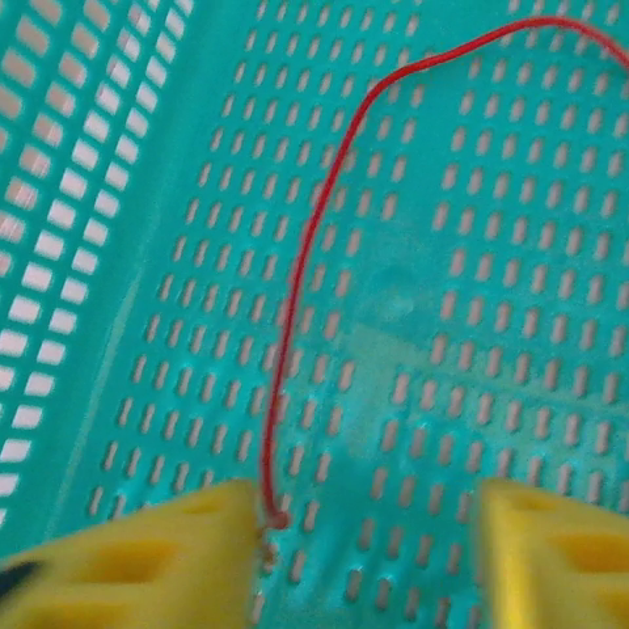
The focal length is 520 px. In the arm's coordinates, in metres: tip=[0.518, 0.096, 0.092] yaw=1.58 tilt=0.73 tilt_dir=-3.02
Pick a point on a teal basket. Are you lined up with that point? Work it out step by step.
Teal basket: at (70, 197)
Where the gripper would land, going straight down: (388, 487)
Gap right in the picture ≈ -0.097 m
Gap up in the picture ≈ 0.088 m
Picture right, in the arm's axes = (cos(yaw), sin(yaw)) = (cos(1.58), sin(1.58)) = (-0.009, 1.000)
Picture up, in the arm's axes = (-sin(yaw), cos(yaw)) = (-1.000, -0.009)
Move = gap right × picture right + gap up × picture up = -0.097 × (-0.009, 1.000) + 0.088 × (-1.000, -0.009) = (-0.087, -0.098) m
Target = tip + move = (0.518, 0.096) + (-0.087, -0.098) = (0.431, -0.002) m
Distance to move = √((-0.087)² + (-0.098)²) = 0.131 m
Lined up (within 0.02 m)? 0.131 ≥ 0.02, so no
